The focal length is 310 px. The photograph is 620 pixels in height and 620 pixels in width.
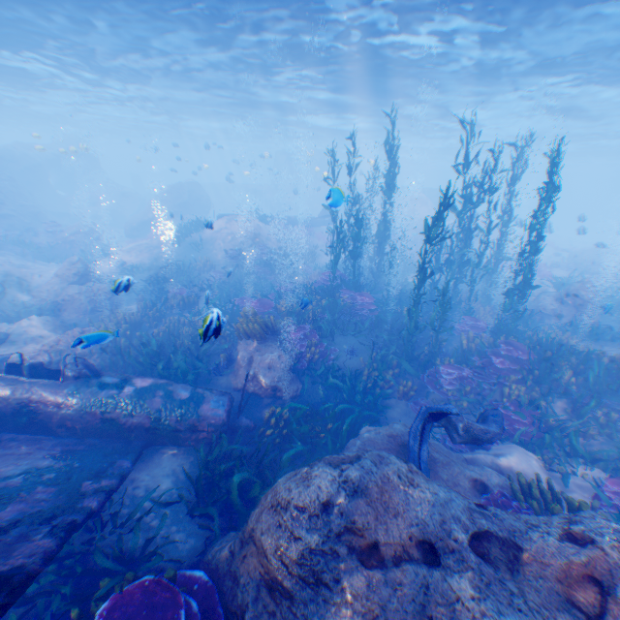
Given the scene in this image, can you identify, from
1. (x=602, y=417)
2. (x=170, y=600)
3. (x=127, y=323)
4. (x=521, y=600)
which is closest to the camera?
(x=521, y=600)

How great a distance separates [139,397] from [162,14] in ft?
55.5

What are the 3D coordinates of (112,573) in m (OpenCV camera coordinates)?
(-2.97, 3.98, 4.67)

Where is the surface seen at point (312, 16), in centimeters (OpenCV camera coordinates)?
(11, -1280, 1354)

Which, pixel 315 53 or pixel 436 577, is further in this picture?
pixel 315 53

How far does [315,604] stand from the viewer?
12.2 feet

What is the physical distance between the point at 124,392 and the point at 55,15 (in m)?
18.8

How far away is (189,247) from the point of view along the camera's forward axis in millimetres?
21484

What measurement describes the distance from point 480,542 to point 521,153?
53.5 feet

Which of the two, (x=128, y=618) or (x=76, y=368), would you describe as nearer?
(x=128, y=618)

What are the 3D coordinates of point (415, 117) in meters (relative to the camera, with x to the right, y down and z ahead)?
(10.37, -18.97, 30.58)

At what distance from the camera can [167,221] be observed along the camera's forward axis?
30.3 m

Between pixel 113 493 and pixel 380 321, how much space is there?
403 inches

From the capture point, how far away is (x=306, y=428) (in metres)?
7.62

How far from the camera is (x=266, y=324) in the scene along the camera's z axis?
10.2 meters

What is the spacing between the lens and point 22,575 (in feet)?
11.1

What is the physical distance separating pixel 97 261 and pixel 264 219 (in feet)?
40.3

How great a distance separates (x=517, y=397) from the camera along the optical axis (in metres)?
8.76

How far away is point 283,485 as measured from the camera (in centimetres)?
457

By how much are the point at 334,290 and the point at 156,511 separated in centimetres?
1020

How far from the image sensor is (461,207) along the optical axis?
40.0 feet

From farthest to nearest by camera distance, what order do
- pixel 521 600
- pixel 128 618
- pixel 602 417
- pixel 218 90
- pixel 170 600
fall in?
pixel 218 90
pixel 602 417
pixel 170 600
pixel 128 618
pixel 521 600

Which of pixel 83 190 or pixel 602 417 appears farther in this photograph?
pixel 83 190
